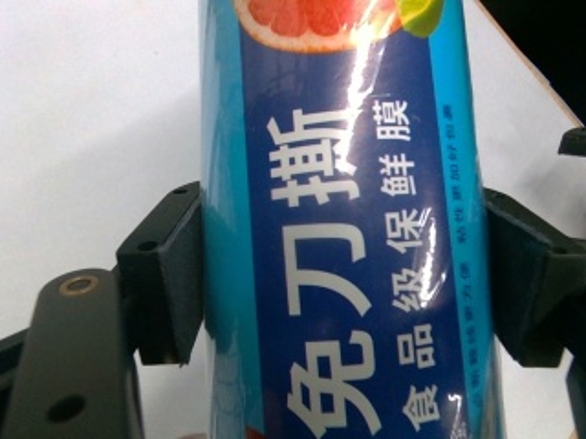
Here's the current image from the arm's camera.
1. does the camera sit more than 20 cm from the surface at (537, 408)
A. No B. Yes
B
2. Please tell me the depth of the surface at (99, 174) as seen from the camera.
A. 12 cm B. 21 cm
B
3. how far away is the surface at (178, 59) from the camera in this shot
A. 24 cm B. 15 cm
A
